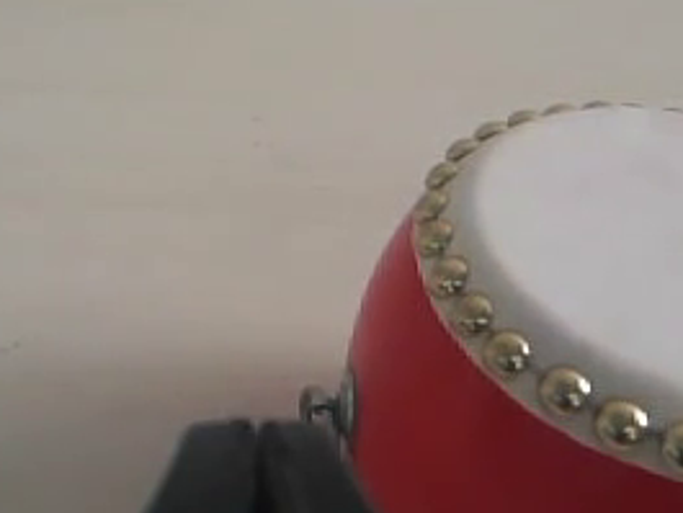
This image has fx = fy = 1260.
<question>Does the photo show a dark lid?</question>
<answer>No.</answer>
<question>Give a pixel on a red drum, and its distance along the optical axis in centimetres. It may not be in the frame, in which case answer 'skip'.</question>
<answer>x=681, y=470, 23 cm</answer>
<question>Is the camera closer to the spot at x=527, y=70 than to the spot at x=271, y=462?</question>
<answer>No.</answer>
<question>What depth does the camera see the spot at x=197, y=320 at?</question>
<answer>~39 cm.</answer>
